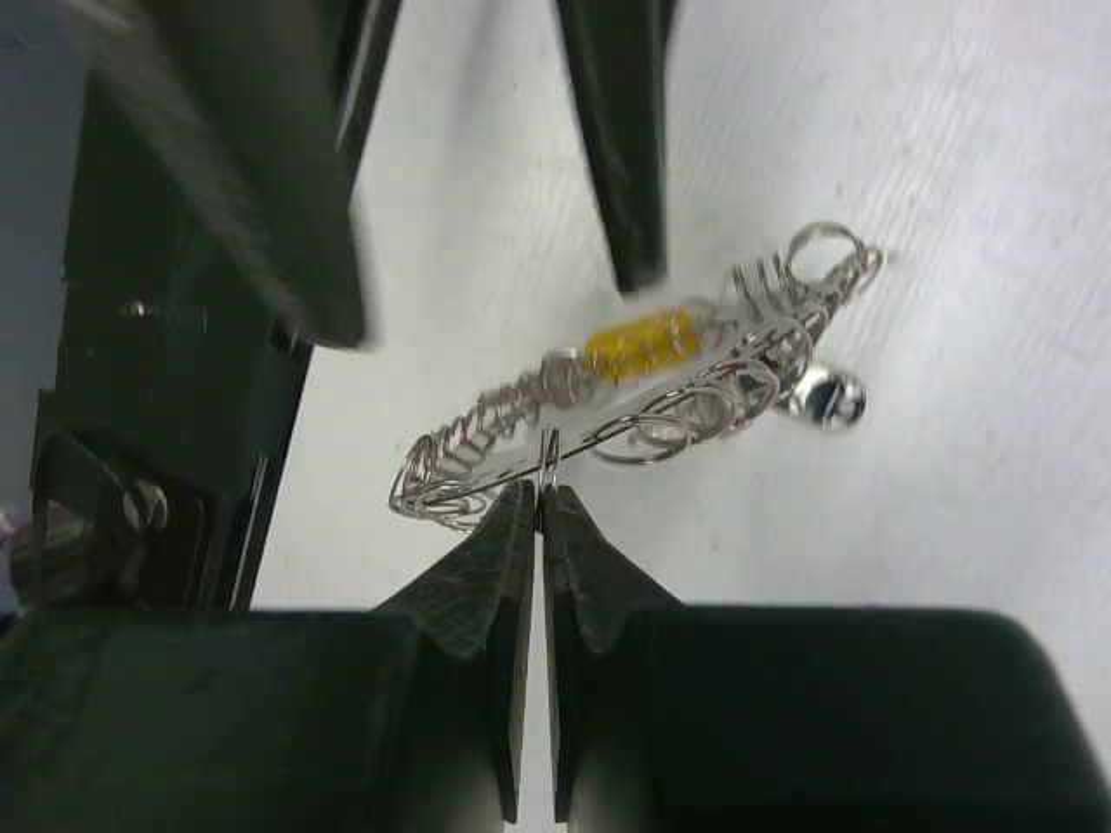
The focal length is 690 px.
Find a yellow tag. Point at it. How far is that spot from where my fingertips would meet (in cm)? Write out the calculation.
Where the fingertips would meet: at (538, 500), depth ≈ 14.9 cm
Yellow tag: at (662, 339), depth ≈ 27.7 cm
Forward = object depth - fingertip depth = 27.7 - 14.9 = 12.8 cm
Right of the fingertips ≈ 4.8 cm
Down from the fingertips ≈ -4.9 cm
Total distance = √(forward² + right² + down²) = √(12.8² + 4.8² + (-4.9)²) = 14.5 cm
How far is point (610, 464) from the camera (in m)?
0.30
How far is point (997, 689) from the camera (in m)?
0.03
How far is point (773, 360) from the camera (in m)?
0.27
